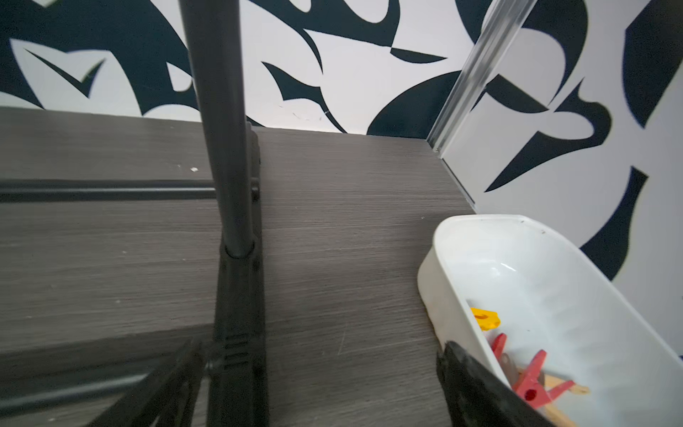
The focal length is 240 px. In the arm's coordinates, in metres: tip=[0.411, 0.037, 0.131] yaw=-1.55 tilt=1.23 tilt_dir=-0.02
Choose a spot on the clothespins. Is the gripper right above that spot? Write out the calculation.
Clothespins: pixel (531, 380)
Where the gripper would land: (311, 402)
Offset right in the image ≈ 0.182 m
Offset up in the image ≈ 0.018 m
Image right, in the arm's axes = (cos(yaw), sin(yaw)) = (cos(-1.55), sin(-1.55)) = (0.021, -1.000)
Image up, in the arm's axes = (-sin(yaw), cos(yaw)) = (1.000, 0.021)
Move = offset right × image right + offset up × image up = 0.182 × (0.021, -1.000) + 0.018 × (1.000, 0.021) = (0.022, -0.182) m
Target = tip + move = (0.411, 0.037) + (0.022, -0.182) = (0.433, -0.145) m
Distance to move = √(0.022² + (-0.182)²) = 0.183 m
Lined up (within 0.02 m)? 0.183 ≥ 0.02, so no
